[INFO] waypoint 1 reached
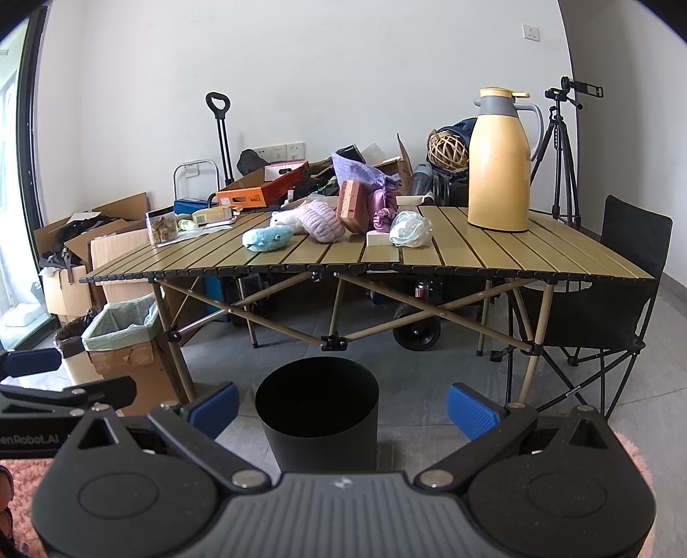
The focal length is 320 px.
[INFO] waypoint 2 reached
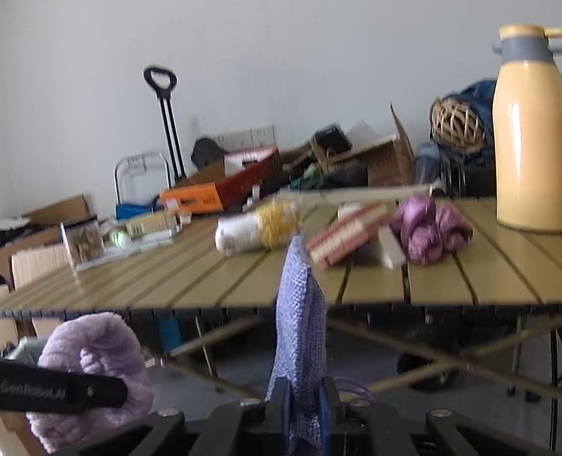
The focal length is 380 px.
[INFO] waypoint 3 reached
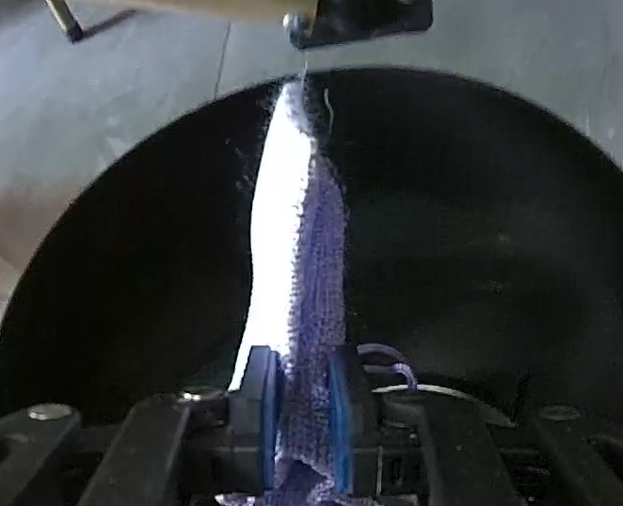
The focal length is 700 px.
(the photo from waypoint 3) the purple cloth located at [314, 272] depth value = 0.12 meters
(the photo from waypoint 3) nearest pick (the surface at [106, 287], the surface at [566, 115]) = the surface at [106, 287]
